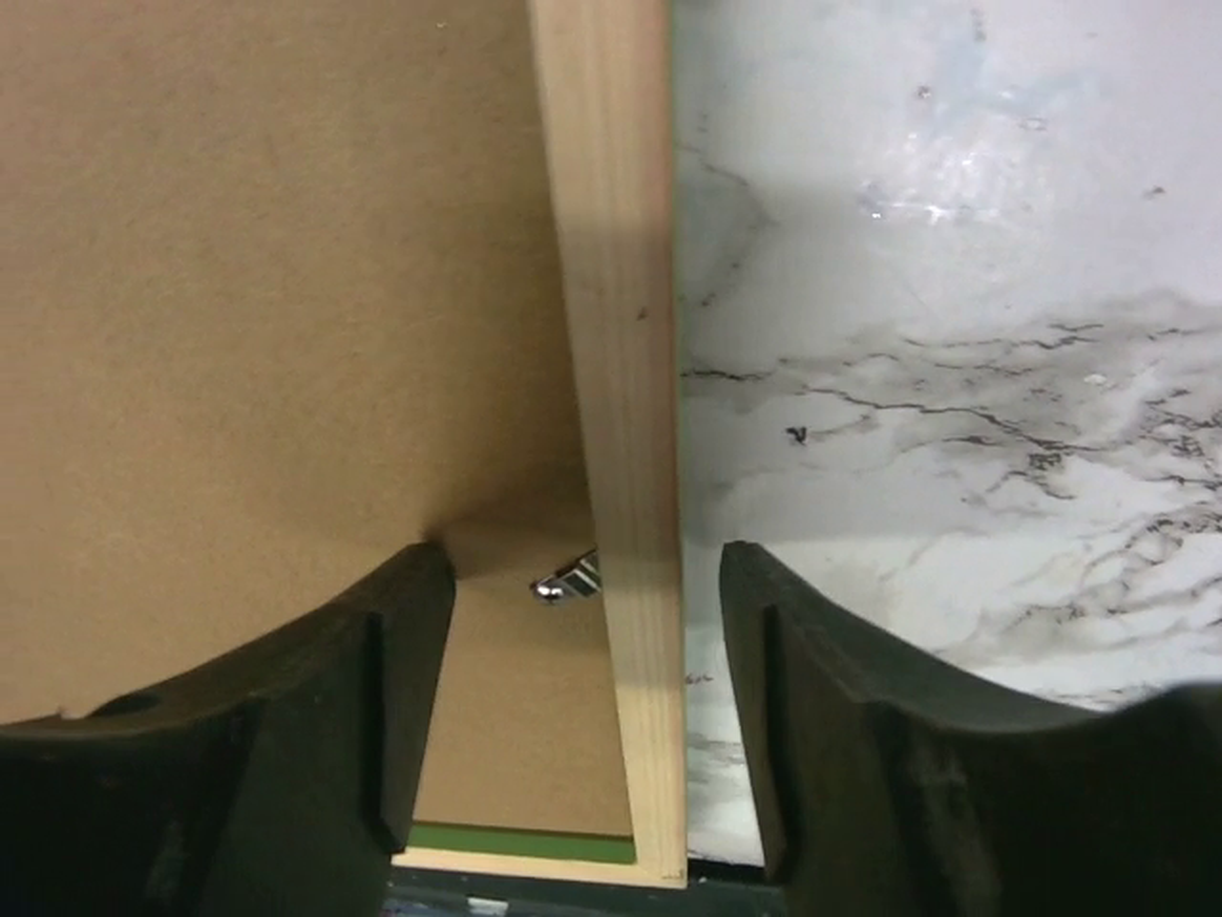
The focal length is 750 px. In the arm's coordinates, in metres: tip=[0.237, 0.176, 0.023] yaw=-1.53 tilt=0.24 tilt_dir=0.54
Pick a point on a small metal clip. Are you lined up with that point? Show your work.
Small metal clip: at (579, 581)
Going straight down, the gripper lands at: (587, 551)
Gap right in the image ~ -0.002 m
Gap up in the image ~ -0.009 m
Image right, in the arm's axes = (cos(yaw), sin(yaw)) = (cos(-1.53), sin(-1.53)) = (0.041, -0.999)
Image up, in the arm's axes = (-sin(yaw), cos(yaw)) = (0.999, 0.041)
Move = gap right * image right + gap up * image up = -0.002 * (0.041, -0.999) + (-0.009) * (0.999, 0.041) = (-0.009, 0.002) m
Target = tip + move = (0.237, 0.176) + (-0.009, 0.002) = (0.228, 0.178) m
Distance to move = sqrt((-0.009)**2 + 0.002**2) = 0.009 m
Lined up (within 0.02 m)? 0.009 < 0.02, so yes
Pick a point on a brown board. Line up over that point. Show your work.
Brown board: at (287, 344)
Going straight down, the gripper lands at: (587, 551)
Gap right in the image ~ -0.049 m
Gap up in the image ~ 0.046 m
Image right, in the arm's axes = (cos(yaw), sin(yaw)) = (cos(-1.53), sin(-1.53)) = (0.041, -0.999)
Image up, in the arm's axes = (-sin(yaw), cos(yaw)) = (0.999, 0.041)
Move = gap right * image right + gap up * image up = -0.049 * (0.041, -0.999) + 0.046 * (0.999, 0.041) = (0.044, 0.051) m
Target = tip + move = (0.237, 0.176) + (0.044, 0.051) = (0.281, 0.227) m
Distance to move = sqrt(0.044**2 + 0.051**2) = 0.067 m
Lined up before moving (within 0.02 m)? 0.067 >= 0.02, so no
